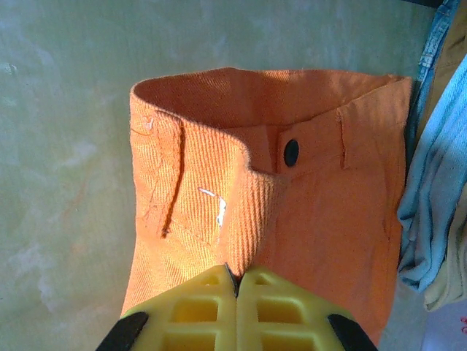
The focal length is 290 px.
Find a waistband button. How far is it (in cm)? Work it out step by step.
Location: (291, 153)
Endpoints: (291, 140), (291, 167)
Size in pixels = 167 − 140 = 27 px
Real size ≈ 2.0 cm
Depth = focal length × real size / size in pixels = 290 × 2.0 / 27 = 21.5 cm
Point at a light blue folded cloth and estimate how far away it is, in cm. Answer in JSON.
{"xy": [438, 183], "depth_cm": 29.4}
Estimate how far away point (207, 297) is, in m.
0.07
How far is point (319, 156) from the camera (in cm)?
23.6
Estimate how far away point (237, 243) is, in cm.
9.0
